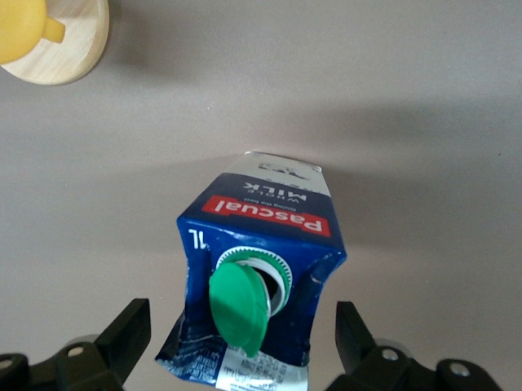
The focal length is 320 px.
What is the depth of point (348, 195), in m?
0.308
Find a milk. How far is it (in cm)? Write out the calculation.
Location: (261, 244)
Edges: (187, 263), (324, 284)
Size in pixels = √((324 − 187)² + (284 − 263)²) = 139 px
Real size ≈ 5.8 cm
Distance = focal length × real size ÷ size in pixels = 320 × 5.8 ÷ 139 = 13.4 cm
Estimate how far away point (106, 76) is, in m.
0.302
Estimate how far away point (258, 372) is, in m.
0.127
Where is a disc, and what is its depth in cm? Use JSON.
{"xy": [69, 49], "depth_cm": 28.7}
